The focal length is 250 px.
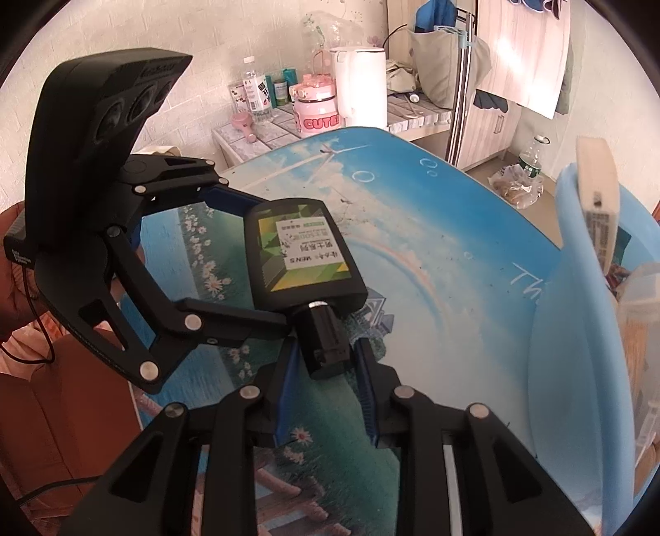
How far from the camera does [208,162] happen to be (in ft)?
0.542

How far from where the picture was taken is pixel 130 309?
0.165m

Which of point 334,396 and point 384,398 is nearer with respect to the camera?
point 384,398

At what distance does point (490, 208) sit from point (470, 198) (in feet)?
0.072

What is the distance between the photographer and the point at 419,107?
633mm

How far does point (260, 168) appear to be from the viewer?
0.850 ft

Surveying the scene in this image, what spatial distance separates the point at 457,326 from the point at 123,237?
189mm

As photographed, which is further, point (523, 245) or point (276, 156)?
point (276, 156)

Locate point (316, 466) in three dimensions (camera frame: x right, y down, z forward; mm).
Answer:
(-5, 95, 102)

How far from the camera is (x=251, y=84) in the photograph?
52.0cm

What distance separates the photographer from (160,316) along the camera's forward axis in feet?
0.268

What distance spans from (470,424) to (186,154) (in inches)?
37.36

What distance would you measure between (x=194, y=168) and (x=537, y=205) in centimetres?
147.5

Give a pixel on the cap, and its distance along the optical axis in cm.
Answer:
(324, 344), 10.8 cm

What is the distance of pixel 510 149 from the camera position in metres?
1.094

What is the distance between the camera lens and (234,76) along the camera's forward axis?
58.6 centimetres

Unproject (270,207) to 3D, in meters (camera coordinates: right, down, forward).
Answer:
(-0.039, -0.049, 0.166)

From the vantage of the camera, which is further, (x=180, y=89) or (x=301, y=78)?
(x=301, y=78)
